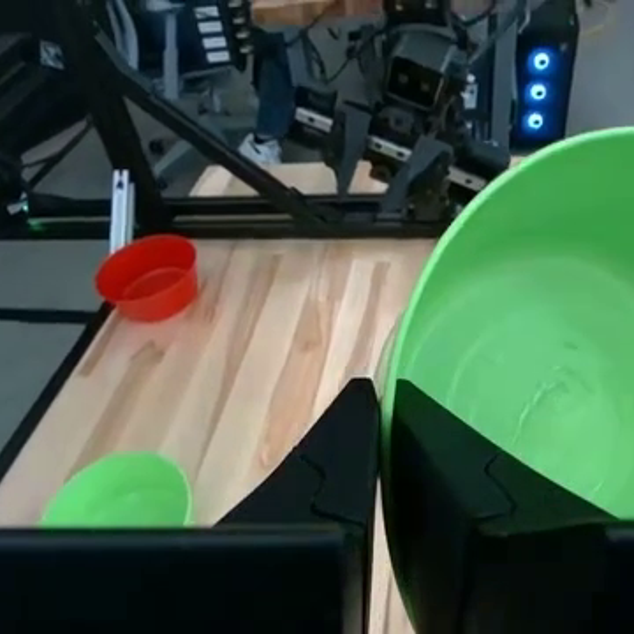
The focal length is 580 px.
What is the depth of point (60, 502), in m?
0.45
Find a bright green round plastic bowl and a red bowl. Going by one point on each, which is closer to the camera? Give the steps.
Bright green round plastic bowl: at (129, 492), depth ≈ 48.4 cm
Red bowl: at (148, 273), depth ≈ 70.0 cm
Depths: 48.4 < 70.0
Answer: bright green round plastic bowl
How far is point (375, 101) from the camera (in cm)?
46.0
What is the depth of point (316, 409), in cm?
53.1
